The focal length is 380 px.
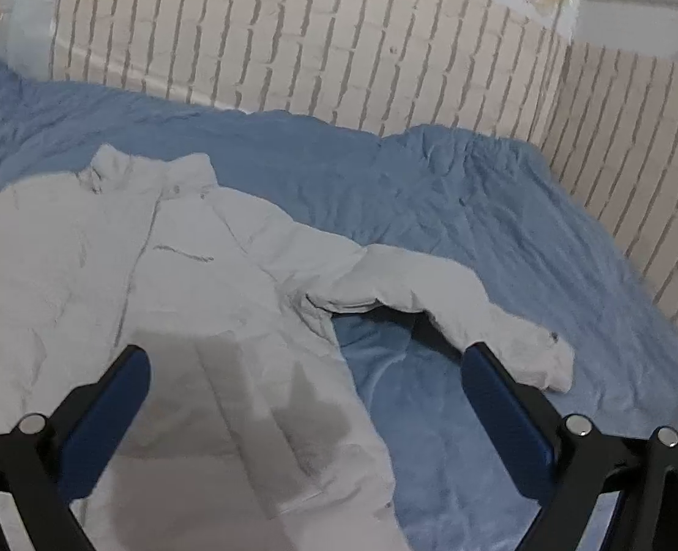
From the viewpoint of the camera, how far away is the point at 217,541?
0.562 feet

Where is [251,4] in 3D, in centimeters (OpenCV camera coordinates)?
(-25.3, -82.8, 91.0)

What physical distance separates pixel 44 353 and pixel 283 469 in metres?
0.22

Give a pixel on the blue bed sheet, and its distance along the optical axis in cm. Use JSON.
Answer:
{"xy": [426, 200], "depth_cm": 82.6}

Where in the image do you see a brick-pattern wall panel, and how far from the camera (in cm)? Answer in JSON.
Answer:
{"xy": [303, 29], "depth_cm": 97.4}

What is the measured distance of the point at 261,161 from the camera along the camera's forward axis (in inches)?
30.68

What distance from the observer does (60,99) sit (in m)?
0.80

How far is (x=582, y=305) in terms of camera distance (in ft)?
2.05

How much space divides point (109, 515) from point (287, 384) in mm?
171

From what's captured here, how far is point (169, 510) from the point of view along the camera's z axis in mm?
181

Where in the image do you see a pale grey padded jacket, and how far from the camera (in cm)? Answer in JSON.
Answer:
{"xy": [108, 298], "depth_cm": 32.3}

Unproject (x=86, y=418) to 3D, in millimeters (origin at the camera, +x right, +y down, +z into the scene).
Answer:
(-58, 36, 70)

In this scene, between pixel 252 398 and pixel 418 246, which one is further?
pixel 418 246

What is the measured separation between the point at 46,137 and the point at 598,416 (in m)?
1.17

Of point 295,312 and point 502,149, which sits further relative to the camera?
point 502,149

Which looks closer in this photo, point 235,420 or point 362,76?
point 235,420

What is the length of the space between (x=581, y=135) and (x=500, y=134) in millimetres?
309

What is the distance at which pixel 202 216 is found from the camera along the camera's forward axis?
463 millimetres

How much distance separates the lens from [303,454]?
23.9 cm

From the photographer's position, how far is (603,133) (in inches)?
34.84
